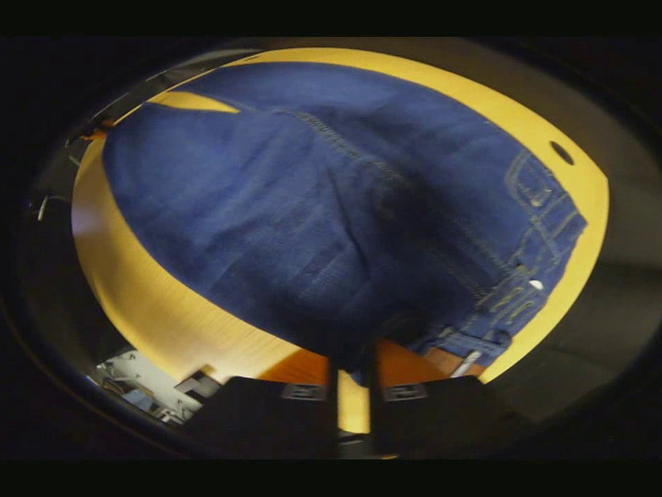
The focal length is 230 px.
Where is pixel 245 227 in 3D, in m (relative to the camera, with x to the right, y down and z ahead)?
(-0.053, -0.015, 0.129)

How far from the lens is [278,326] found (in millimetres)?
130

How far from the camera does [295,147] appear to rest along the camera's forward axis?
0.123 m

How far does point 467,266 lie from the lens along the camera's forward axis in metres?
0.123

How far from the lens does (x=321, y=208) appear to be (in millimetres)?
127

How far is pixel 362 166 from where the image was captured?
4.95 inches

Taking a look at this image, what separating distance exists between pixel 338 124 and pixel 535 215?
16.8cm

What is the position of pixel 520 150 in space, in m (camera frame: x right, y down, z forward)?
(0.152, -0.094, 0.112)

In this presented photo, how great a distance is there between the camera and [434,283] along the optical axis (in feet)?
0.409

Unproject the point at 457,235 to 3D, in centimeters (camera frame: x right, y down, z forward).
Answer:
(8.0, -1.0, 12.3)

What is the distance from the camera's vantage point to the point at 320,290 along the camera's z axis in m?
0.128

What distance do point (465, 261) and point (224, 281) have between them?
157 mm

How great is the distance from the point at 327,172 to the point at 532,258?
0.168m

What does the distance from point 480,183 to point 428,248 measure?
2.58 inches

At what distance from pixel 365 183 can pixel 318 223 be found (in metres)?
0.039

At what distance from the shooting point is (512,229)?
120 millimetres

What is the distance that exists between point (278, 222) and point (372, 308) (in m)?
0.081

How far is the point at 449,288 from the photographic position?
123mm
